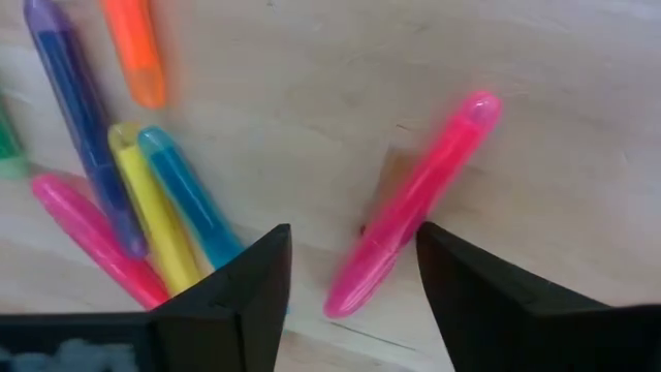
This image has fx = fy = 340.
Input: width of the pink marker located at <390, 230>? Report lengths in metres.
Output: About 0.011 metres.
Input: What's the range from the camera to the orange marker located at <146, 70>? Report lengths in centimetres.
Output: It's 9.6 centimetres away.
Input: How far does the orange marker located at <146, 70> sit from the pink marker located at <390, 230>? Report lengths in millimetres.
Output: About 85 millimetres apart.
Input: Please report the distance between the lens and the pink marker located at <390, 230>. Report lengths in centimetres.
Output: 10.0 centimetres from the camera.
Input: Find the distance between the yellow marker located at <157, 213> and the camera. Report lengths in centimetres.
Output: That's 11.8 centimetres.
